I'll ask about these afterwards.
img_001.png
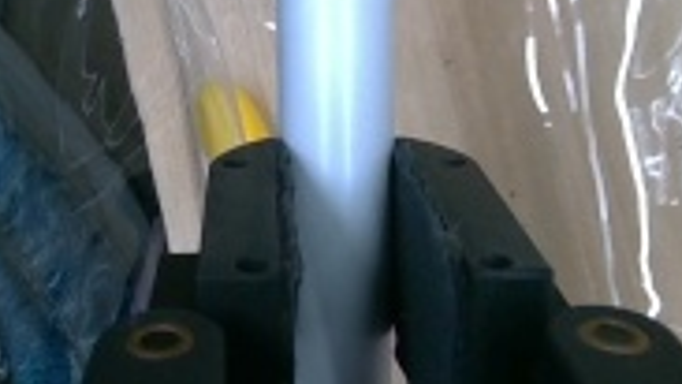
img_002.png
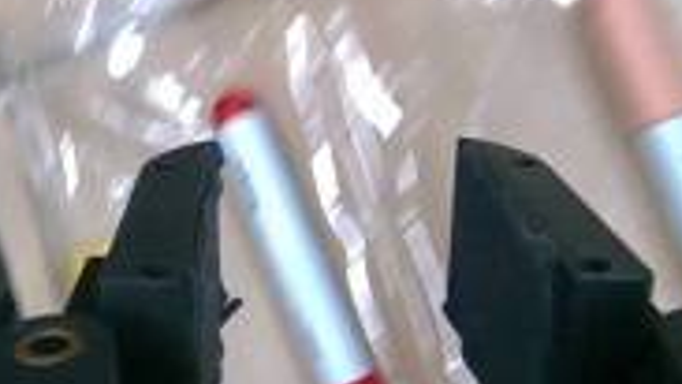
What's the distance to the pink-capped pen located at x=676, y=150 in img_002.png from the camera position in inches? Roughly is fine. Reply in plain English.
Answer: Along the camera's viewing axis, the pink-capped pen located at x=676, y=150 in img_002.png is 9 inches out.
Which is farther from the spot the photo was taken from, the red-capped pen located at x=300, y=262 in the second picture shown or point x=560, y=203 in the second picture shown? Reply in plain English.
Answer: Depth comparison of the red-capped pen located at x=300, y=262 in the second picture shown and point x=560, y=203 in the second picture shown: the farther is the red-capped pen located at x=300, y=262 in the second picture shown.
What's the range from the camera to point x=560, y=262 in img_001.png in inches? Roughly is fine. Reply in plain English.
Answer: The depth at point x=560, y=262 in img_001.png is 8 inches.
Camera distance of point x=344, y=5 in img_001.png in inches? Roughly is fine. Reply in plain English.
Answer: Point x=344, y=5 in img_001.png appears at a camera distance of 4 inches.
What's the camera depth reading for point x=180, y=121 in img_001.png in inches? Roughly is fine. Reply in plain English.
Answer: Seen from the camera, point x=180, y=121 in img_001.png lies at a depth of 8 inches.
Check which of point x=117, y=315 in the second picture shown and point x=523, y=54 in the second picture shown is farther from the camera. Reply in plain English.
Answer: Between point x=523, y=54 in the second picture shown and point x=117, y=315 in the second picture shown, the one that lies farther from the camera is point x=523, y=54 in the second picture shown.
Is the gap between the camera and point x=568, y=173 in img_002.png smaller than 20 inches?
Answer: Yes
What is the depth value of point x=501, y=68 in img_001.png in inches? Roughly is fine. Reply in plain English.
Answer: The distance between the lens and point x=501, y=68 in img_001.png is 8 inches.
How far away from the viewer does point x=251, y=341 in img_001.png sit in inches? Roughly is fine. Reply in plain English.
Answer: Point x=251, y=341 in img_001.png has a depth from the camera of 3 inches.
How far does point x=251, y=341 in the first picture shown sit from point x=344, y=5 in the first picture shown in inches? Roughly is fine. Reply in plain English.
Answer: The vector from point x=344, y=5 in the first picture shown to point x=251, y=341 in the first picture shown has a length of 2 inches.
